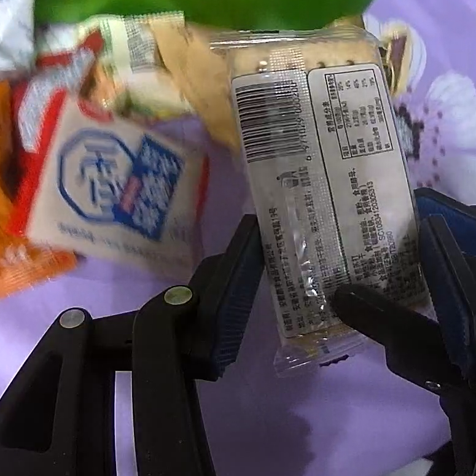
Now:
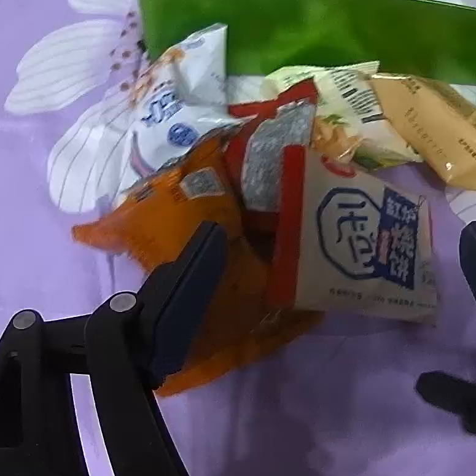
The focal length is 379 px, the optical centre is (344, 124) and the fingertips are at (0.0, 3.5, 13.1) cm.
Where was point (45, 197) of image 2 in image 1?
out of view
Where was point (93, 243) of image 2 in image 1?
out of view
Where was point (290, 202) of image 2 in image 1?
[42, 143]
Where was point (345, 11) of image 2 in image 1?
out of view
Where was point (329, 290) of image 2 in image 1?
[61, 229]
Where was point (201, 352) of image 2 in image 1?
out of view
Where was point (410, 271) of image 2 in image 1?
[159, 223]
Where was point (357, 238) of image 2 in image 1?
[101, 183]
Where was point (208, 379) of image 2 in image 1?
out of view
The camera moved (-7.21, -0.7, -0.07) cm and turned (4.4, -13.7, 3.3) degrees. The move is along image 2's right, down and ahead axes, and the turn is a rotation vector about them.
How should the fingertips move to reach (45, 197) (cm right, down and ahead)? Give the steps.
Same point in image 1: out of view, so can't triangulate
Depth ≈ 15.0 cm
Right of the camera ≈ -15.6 cm
Down from the camera ≈ 3.8 cm
From the fingertips = (right, down, depth) - fingertips = (-15.6, 3.8, 15.0) - (0.0, 3.5, 13.1) = (-15.6, 0.3, 1.9) cm
Would the fingertips close on that exact spot? no
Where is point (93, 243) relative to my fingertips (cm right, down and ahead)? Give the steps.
Same point in image 1: out of view, so can't triangulate
Depth ≈ 12.5 cm
Right of the camera ≈ -10.3 cm
Down from the camera ≈ 4.9 cm
From the fingertips = (right, down, depth) - fingertips = (-10.3, 4.9, 12.5) - (0.0, 3.5, 13.1) = (-10.3, 1.4, -0.6) cm
Would the fingertips close on that exact spot? no
